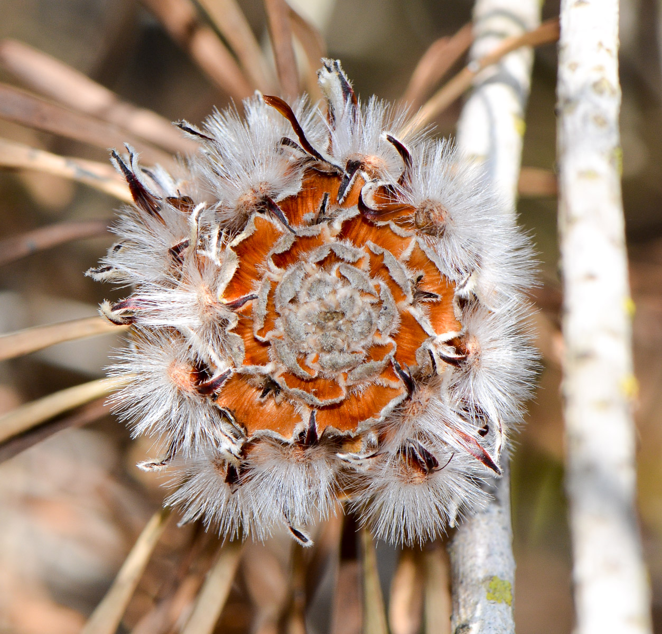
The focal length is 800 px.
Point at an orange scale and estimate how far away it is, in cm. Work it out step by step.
Position in the image: (356, 408)
Edges: (317, 426), (404, 388)
Size in the image = √((404 − 317)² + (426 − 388)²) = 95 px
Physical size ≈ 1.1 cm
Depth = focal length × physical size / size in the image = 800 × 1.1 / 95 = 9.3 cm
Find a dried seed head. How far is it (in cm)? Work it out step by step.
Position in the image: (321, 321)
Edges: (245, 102), (407, 542)
Size in the image = √((407 − 245)² + (542 − 102)²) = 469 px
Physical size ≈ 5.4 cm
Depth = focal length × physical size / size in the image = 800 × 5.4 / 469 = 9.2 cm
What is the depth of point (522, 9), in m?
0.129
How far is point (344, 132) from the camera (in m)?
0.094
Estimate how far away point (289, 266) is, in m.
0.093
